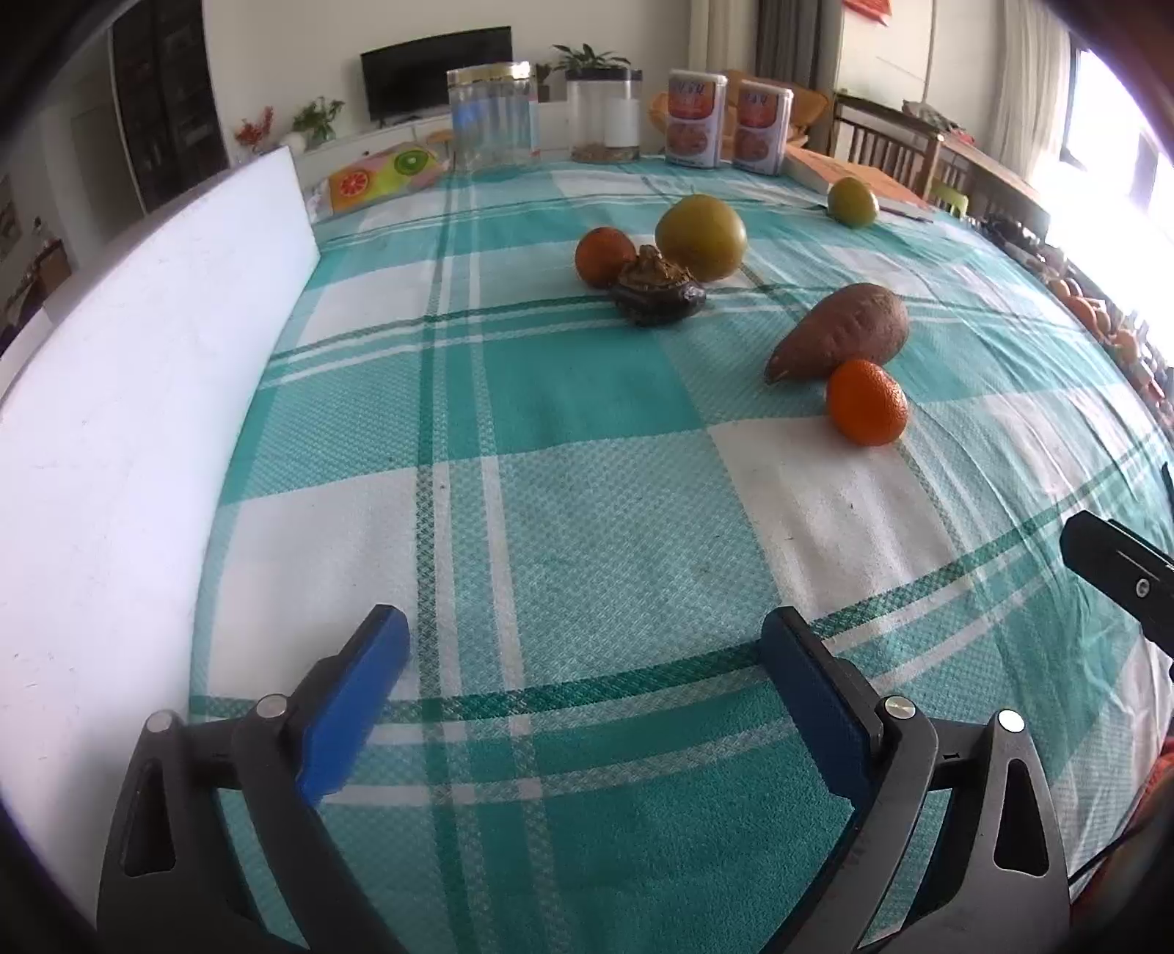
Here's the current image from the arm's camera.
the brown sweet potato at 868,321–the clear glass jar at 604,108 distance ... 40.2cm
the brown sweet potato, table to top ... 3.7cm
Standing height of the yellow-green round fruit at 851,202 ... 4.1cm
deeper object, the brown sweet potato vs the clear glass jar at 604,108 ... the clear glass jar
